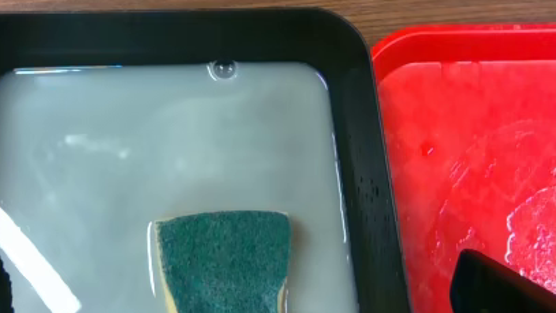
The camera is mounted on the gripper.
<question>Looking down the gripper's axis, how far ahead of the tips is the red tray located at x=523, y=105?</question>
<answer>138 mm</answer>
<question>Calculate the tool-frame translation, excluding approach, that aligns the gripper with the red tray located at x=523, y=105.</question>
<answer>right: 152 mm, down: 22 mm</answer>
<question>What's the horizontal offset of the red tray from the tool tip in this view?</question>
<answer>right: 152 mm</answer>
